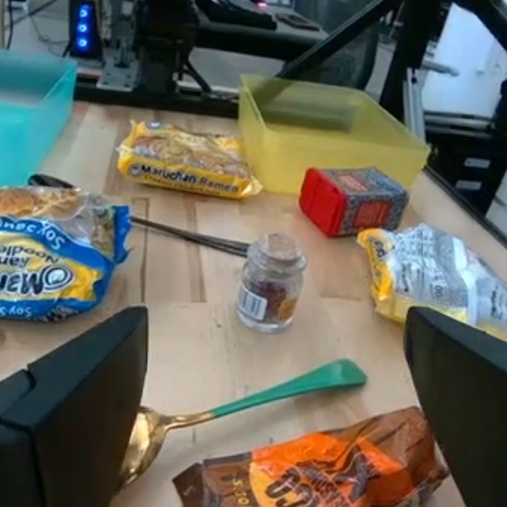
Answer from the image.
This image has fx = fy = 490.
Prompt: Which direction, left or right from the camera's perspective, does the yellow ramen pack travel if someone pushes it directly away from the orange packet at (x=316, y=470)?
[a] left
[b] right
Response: a

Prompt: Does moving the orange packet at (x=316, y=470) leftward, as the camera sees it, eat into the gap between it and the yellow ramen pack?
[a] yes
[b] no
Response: a

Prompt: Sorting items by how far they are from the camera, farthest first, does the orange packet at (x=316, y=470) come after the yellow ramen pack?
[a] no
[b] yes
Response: b

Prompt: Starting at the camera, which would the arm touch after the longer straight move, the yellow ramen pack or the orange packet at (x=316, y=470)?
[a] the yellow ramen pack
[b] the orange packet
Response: a

